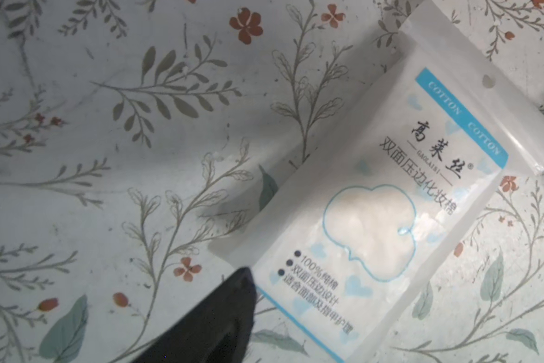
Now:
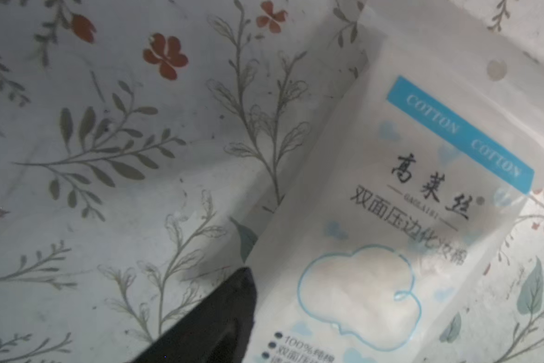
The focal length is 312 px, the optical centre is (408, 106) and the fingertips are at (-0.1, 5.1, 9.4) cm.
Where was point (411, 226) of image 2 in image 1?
[419, 176]
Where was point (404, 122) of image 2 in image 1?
[425, 98]
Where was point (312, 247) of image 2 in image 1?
[343, 177]
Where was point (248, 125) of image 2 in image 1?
[295, 91]
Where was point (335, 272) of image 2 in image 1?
[356, 202]
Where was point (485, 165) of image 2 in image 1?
[476, 141]
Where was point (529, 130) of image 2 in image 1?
[506, 130]
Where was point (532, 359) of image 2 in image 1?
[488, 348]
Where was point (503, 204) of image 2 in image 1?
[485, 173]
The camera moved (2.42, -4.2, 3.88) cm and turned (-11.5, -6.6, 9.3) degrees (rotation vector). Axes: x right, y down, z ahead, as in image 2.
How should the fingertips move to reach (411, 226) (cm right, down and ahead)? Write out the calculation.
Match in image 1: (419, 176)
Lens distortion: small
Corrected for the turn = (419, 176) rotated by (11.5, 6.6, -9.3) degrees = (461, 107)
Shift in y = 107 − 226 = -119 px
Pixels from centre = 107 − 106 = 1 px
Depth = (focal length × move down − pixels from centre × move ahead) ÷ shift = (312 × (-4.2) − 1 × 3.88) ÷ (-119) = (-1310.4 − 3.88) ÷ (-119) = -1314.28 ÷ (-119) = 11.0 cm
Right of the camera ≈ 0.1 cm
Down from the camera ≈ 4.0 cm
Offset = (right, down, depth) − fingertips = (0.1, 4.0, 11.0) − (-0.1, 5.1, 9.4) = (0.2, -1.1, 1.6) cm
Between the fingers? no
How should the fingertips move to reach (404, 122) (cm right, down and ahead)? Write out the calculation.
Match in image 1: (425, 98)
Lens distortion: small
Corrected for the turn = (425, 98) rotated by (11.5, 6.6, -9.3) degrees = (456, 28)
Shift in y = 28 − 122 = -94 px
Pixels from centre = 28 − 106 = -78 px
Depth = (focal length × move down − pixels from centre × move ahead) ÷ shift = (312 × (-4.2) − (-78) × 3.88) ÷ (-94) = (-1310.4 − (-302.64)) ÷ (-94) = -1007.76 ÷ (-94) = 10.7 cm
Right of the camera = (x − centre x) × depth ÷ focal length = (404 − 408) × 10.7 ÷ 312 = -0.1 cm
Down from the camera = (y − centre y) × depth ÷ focal length = (122 − 106) × 10.7 ÷ 312 = 0.5 cm
Offset = (right, down, depth) − fingertips = (-0.1, 0.5, 10.7) − (-0.1, 5.1, 9.4) = (0.0, -4.6, 1.3) cm
Between the fingers? no
